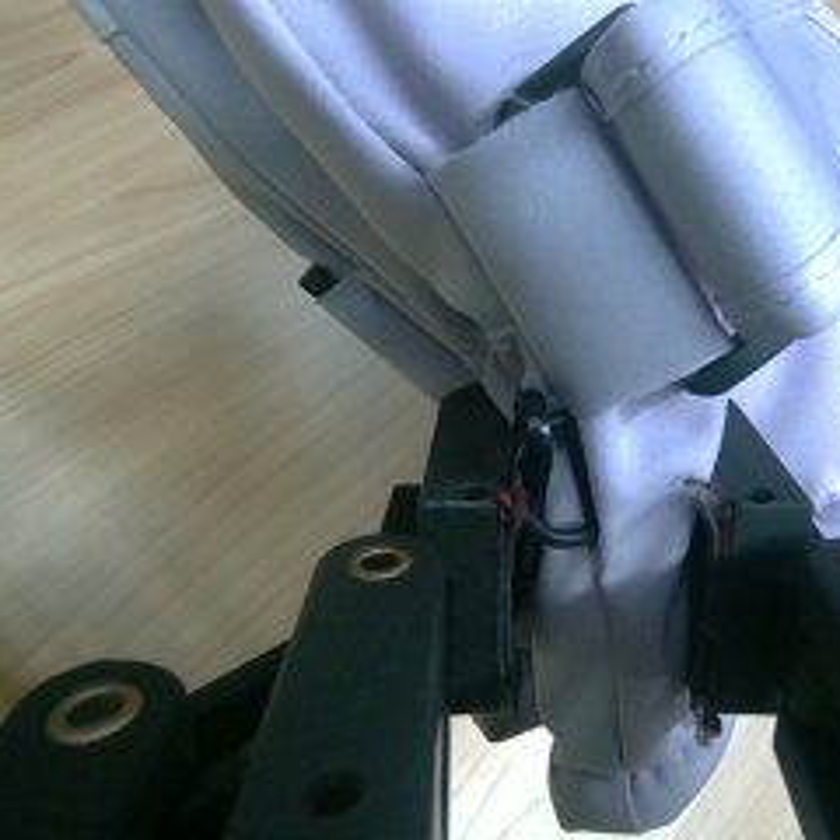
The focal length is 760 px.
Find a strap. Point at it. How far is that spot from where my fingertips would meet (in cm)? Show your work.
Where the fingertips would meet: pixel (576, 471), depth: about 11.4 cm
Strap: pixel (575, 246), depth: about 7.6 cm
Ahead = object depth - fingertip depth = 7.6 - 11.4 = -3.8 cm
Right of the fingertips: about -0.3 cm
Down from the fingertips: about -2.5 cm
Total distance = sqrt(ahead^2 + right^2 + down^2) = sqrt((-3.8)^2 + (-0.3)^2 + (-2.5)^2) = 4.6 cm
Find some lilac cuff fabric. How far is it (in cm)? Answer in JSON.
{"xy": [635, 579], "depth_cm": 8.4}
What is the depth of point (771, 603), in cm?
7.9
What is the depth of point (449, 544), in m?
0.079
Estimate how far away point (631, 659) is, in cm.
8.7
